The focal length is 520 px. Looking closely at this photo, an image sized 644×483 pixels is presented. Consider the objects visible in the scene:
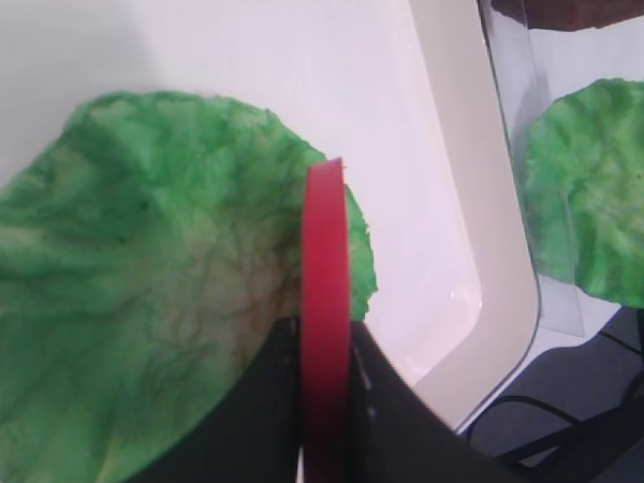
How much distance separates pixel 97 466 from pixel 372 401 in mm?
86

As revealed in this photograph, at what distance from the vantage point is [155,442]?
5.56 inches

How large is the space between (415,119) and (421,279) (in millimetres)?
66

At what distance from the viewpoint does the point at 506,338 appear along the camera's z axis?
0.24 metres

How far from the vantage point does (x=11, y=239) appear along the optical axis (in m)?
0.11

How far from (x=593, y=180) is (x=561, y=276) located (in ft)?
0.15

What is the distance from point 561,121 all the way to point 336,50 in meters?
0.12

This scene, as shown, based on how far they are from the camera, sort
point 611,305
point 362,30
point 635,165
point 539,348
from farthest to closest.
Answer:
point 611,305 → point 539,348 → point 635,165 → point 362,30

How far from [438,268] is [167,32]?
0.462 feet

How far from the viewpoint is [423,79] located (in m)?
0.20

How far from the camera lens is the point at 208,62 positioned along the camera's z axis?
153mm

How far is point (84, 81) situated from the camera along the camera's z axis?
0.14 m

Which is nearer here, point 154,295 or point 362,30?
point 154,295

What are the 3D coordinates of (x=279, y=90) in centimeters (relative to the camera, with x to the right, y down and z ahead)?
(-1.4, -4.9, 16.8)

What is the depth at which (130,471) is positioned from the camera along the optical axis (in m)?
0.14

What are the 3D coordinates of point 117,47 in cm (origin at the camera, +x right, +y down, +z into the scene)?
(-5.5, -5.2, 13.9)

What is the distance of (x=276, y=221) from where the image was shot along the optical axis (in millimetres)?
154

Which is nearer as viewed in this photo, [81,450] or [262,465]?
[262,465]

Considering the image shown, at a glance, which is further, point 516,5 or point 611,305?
point 611,305

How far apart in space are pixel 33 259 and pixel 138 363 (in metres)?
0.04

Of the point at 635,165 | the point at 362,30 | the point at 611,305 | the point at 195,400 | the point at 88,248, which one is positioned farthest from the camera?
the point at 611,305

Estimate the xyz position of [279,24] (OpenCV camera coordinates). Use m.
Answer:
(-0.013, -0.069, 0.164)

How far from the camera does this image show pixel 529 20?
19.5cm
